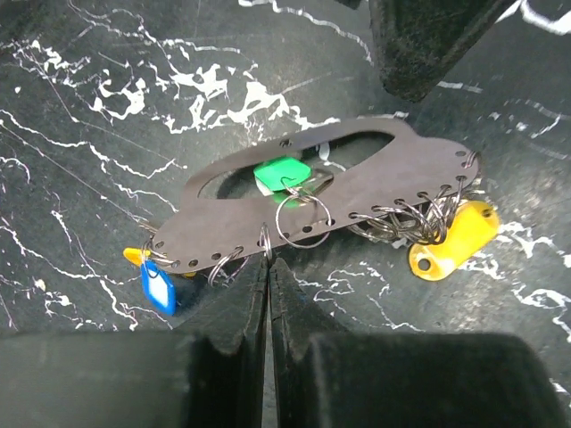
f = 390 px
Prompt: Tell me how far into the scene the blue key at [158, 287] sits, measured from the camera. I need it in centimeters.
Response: Its depth is about 19.1 cm.

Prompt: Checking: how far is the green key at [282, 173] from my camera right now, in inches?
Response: Estimated at 7.7 in.

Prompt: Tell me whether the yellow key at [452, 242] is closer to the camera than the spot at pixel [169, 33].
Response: Yes.

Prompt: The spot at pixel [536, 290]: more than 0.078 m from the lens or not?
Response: Yes.

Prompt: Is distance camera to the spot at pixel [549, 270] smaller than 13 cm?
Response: No.

